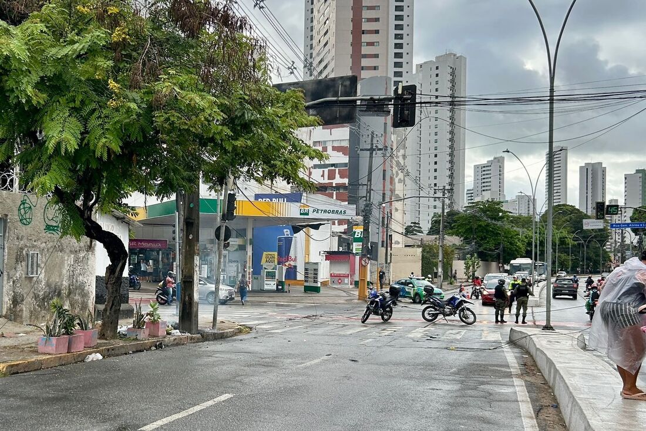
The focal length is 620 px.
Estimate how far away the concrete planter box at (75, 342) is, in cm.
1087.5
